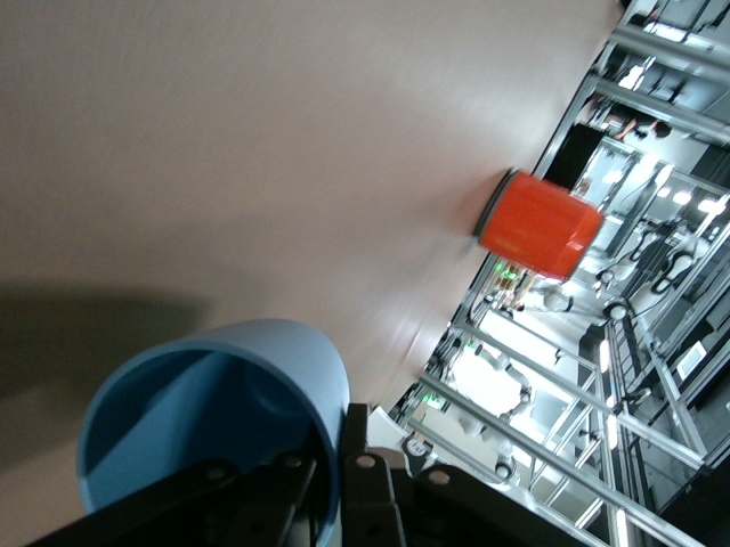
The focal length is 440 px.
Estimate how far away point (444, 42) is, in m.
0.310
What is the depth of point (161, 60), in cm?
13.4
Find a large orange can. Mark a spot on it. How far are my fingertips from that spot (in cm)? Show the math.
Where the fingertips would meet: pixel (340, 445), depth ≈ 16.4 cm
Large orange can: pixel (538, 227), depth ≈ 84.7 cm
Ahead = object depth - fingertip depth = 84.7 - 16.4 = 68.3 cm
Right of the fingertips ≈ 33.7 cm
Down from the fingertips ≈ -16.0 cm
Distance = √(ahead² + right² + down²) = √(68.3² + 33.7² + (-16.0)²) = 77.8 cm
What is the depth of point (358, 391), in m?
0.703
